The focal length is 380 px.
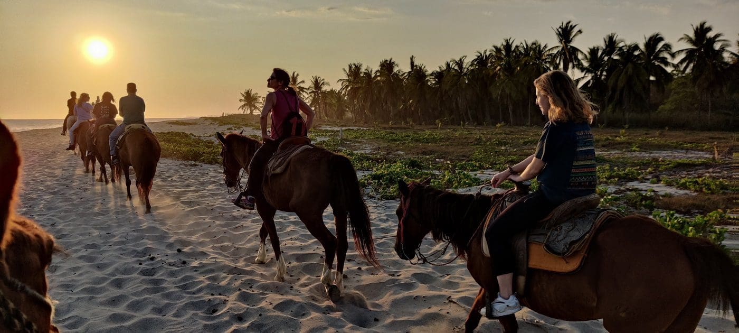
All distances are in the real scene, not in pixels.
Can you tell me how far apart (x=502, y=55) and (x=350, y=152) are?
44824 mm

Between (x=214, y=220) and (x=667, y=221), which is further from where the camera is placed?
(x=214, y=220)

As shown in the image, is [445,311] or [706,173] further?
[706,173]

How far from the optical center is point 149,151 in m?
8.91

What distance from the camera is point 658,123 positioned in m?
43.7

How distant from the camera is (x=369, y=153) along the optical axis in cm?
2073

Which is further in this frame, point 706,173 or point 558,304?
point 706,173

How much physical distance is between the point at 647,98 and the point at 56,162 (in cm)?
5824

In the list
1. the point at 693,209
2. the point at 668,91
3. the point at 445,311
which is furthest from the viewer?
the point at 668,91

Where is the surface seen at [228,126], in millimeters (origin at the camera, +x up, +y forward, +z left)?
(5748, 54281, 20289)

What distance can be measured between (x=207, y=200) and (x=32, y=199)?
14.6ft

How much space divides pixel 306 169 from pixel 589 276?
3448 mm

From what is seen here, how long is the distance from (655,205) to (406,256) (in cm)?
683

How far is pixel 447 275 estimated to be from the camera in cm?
526

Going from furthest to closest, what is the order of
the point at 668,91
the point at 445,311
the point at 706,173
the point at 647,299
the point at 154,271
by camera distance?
the point at 668,91 > the point at 706,173 > the point at 154,271 > the point at 445,311 > the point at 647,299

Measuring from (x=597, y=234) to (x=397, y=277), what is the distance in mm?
2893

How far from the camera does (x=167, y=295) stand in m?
4.59

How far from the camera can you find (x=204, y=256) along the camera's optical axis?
591cm

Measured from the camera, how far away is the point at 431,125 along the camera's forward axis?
6209 centimetres

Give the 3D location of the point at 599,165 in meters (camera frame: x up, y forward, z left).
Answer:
(0.05, 14.31, -8.74)

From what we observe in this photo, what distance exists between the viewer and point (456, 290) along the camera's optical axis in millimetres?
4773

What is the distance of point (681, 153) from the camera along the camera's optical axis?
698 inches

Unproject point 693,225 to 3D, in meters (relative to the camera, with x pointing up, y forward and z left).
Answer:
(-0.96, 6.11, -5.26)
